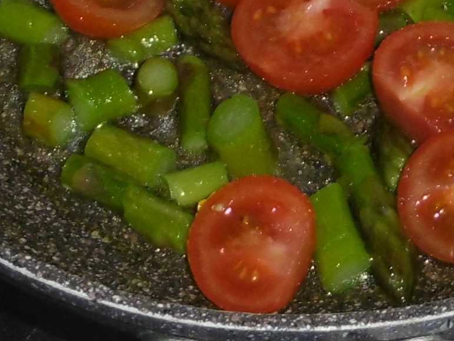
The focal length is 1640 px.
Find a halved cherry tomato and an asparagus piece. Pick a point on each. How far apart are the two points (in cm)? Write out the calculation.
Halved cherry tomato: pixel (302, 32), depth ≈ 41.1 cm
Asparagus piece: pixel (193, 2), depth ≈ 42.7 cm
Gap across the image ≈ 2.9 cm
Depth gap = 42.7 - 41.1 = 1.6 cm
Straight-line distance = √(gap across the image² + depth gap²) = √(2.9² + 1.6²) = 3.3 cm
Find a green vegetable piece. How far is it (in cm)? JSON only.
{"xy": [338, 242], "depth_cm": 39.0}
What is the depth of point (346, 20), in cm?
41.2
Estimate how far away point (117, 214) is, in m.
0.41
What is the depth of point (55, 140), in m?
0.41
